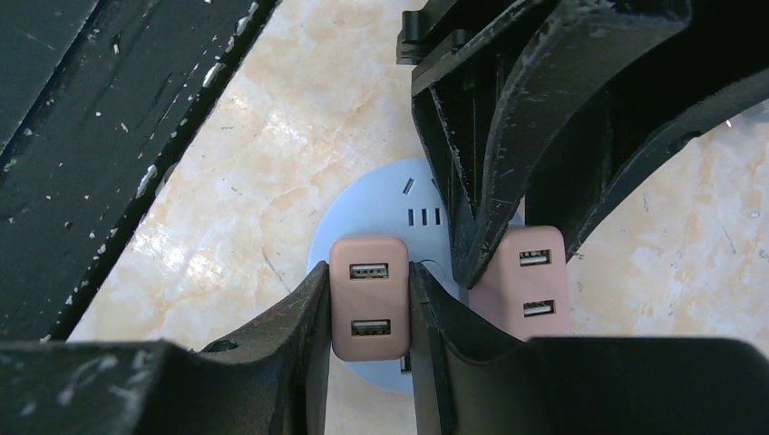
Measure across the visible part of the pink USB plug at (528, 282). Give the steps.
Physical size: about 3.3 cm
Edges: (474, 287), (566, 280)
Size in pixels = sqrt((566 - 474)^2 + (287 - 280)^2) = 92 px
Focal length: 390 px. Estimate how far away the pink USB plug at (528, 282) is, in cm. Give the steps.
Depth = focal length * physical size / size in pixels = 390 * 3.3 / 92 = 14.0 cm
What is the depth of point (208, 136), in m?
0.201
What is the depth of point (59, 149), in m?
0.192
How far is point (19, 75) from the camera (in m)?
0.187
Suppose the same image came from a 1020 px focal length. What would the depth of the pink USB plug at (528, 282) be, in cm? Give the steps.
Depth = focal length * physical size / size in pixels = 1020 * 3.3 / 92 = 36.6 cm
